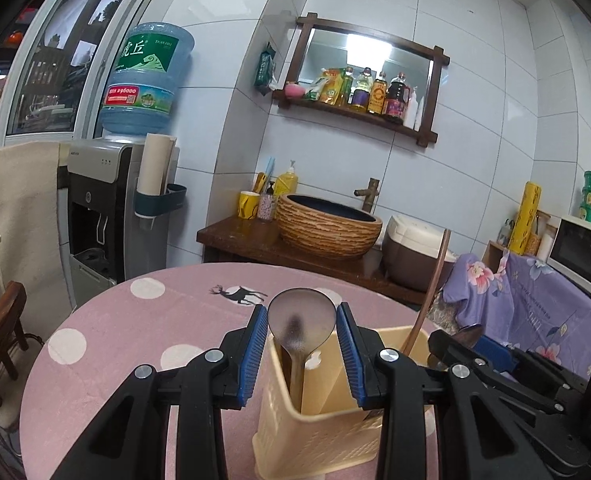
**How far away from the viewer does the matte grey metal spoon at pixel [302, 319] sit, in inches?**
Approx. 4.7 in

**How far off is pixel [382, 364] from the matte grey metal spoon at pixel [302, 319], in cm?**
Approx. 5.6 cm

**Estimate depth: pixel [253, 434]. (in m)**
Approx. 0.194 m

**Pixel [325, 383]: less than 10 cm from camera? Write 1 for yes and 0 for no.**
0

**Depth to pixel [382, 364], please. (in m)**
Approx. 0.070 m

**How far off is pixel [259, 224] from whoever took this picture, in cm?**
Approx. 95.8 cm

